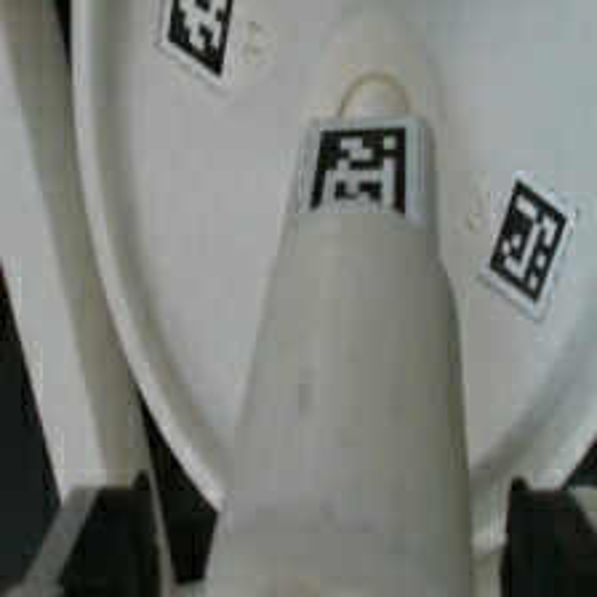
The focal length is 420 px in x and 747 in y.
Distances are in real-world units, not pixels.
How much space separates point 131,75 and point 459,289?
0.131 metres

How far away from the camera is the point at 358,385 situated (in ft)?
0.221

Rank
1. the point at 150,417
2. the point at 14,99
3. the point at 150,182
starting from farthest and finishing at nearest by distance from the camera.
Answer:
the point at 150,417 → the point at 150,182 → the point at 14,99

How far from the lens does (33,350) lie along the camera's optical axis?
15.4 cm

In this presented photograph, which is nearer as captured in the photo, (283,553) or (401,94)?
(283,553)

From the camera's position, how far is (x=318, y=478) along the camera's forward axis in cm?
6.1

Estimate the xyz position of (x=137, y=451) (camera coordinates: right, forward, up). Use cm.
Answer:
(-6.9, 17.5, -3.7)

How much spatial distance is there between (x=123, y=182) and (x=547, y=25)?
0.155 meters

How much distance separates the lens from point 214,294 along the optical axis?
0.168 meters

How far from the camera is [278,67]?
0.496ft

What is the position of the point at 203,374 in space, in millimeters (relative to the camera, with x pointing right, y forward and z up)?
(-41, 174, -19)

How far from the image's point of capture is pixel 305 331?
75mm

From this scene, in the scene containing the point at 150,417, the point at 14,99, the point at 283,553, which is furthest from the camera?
the point at 150,417

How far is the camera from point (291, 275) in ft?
0.279

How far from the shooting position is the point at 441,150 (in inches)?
5.98

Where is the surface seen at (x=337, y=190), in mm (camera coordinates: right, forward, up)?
(8, 97, 13)

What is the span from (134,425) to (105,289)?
3.5 cm

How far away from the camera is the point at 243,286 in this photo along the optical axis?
167mm

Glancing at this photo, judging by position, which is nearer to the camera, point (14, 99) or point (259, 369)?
point (259, 369)

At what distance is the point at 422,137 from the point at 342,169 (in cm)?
2.0

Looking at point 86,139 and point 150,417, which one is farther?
point 150,417

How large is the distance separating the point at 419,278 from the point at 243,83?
0.309 ft

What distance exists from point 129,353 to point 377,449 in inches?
5.13
